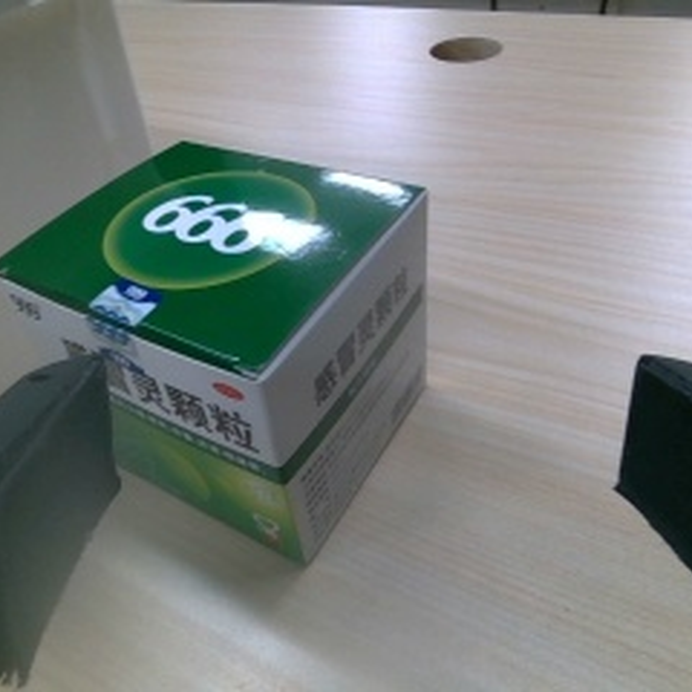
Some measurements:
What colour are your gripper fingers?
My gripper fingers are black.
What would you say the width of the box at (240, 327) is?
approximately 11.8 centimeters
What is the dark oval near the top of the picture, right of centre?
A round hole in the tabletop.
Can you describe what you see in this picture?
A green and white box with Chinese writing on its sides sits on a pale wood-grain table between my two dark gripper fingers.
